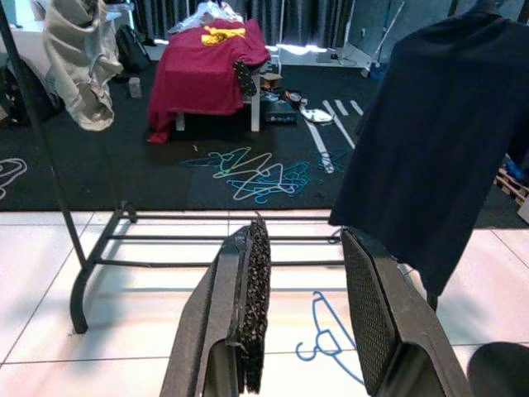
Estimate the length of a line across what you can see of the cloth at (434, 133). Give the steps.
Actual size ≈ 28.0 cm
Edge pixels: (374, 101), (498, 168)
Size in the image = √((498 - 374)² + (168 - 101)²) = 141 px
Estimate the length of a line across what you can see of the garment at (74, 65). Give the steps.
Actual size ≈ 12.4 cm
Edge pixels: (51, 70), (116, 56)
Size in the image = √((116 - 51)² + (70 - 56)²) = 66 px
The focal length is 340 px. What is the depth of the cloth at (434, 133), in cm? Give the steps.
Distance from the camera = focal length × actual size / size in the image = 340 × 28.0 / 141 = 67.5 cm
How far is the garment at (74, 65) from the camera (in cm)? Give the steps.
Distance from the camera = focal length × actual size / size in the image = 340 × 12.4 / 66 = 63.9 cm
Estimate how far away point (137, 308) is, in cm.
93.3
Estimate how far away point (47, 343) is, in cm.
84.5
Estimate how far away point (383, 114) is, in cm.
76.5
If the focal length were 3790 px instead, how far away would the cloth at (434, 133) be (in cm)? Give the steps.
Distance from the camera = focal length × actual size / size in the image = 3790 × 28.0 / 141 = 752.6 cm
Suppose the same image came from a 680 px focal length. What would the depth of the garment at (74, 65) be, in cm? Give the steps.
Distance from the camera = focal length × actual size / size in the image = 680 × 12.4 / 66 = 127.8 cm
